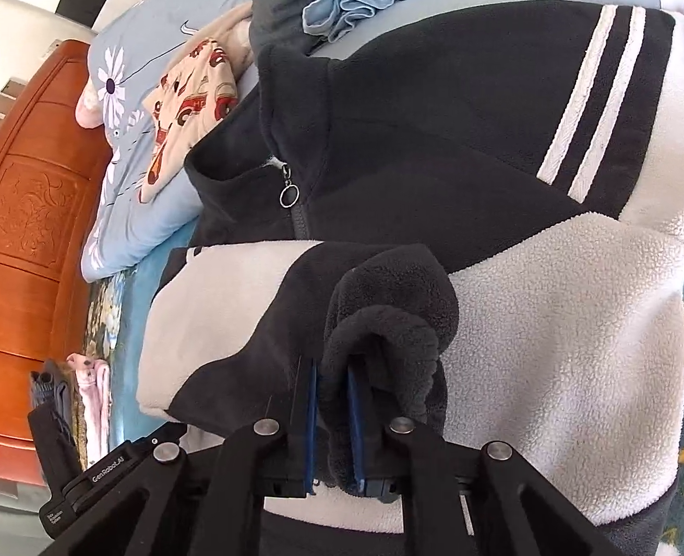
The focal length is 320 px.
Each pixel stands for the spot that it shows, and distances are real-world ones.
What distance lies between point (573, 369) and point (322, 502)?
0.150m

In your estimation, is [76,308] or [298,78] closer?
[298,78]

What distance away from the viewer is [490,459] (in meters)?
0.064

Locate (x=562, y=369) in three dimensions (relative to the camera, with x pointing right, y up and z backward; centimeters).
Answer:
(8.5, -3.5, -9.8)

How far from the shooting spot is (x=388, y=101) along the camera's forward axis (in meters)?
0.168

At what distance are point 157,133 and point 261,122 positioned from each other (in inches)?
12.56

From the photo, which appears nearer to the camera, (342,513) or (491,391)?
(491,391)

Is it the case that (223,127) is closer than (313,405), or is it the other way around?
(313,405)

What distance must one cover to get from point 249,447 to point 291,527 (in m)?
0.149

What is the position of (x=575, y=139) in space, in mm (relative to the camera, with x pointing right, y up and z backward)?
(114, 67, -114)

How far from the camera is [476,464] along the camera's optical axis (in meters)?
0.067

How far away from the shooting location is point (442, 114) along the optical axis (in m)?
0.158

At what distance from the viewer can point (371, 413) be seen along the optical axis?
83mm

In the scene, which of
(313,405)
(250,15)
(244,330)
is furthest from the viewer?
(250,15)

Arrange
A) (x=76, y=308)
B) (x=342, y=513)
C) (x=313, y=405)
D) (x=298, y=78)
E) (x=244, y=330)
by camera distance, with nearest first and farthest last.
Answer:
(x=313, y=405)
(x=342, y=513)
(x=298, y=78)
(x=244, y=330)
(x=76, y=308)

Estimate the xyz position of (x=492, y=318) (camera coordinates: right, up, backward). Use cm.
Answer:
(6.6, -1.7, -12.8)

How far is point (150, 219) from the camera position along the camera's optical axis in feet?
1.263

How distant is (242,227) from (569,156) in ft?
0.815

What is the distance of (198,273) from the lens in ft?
0.845

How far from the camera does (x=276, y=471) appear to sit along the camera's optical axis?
0.066 metres

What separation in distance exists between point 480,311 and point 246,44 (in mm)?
420

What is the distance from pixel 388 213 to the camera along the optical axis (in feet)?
0.590

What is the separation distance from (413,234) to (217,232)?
7.72 inches
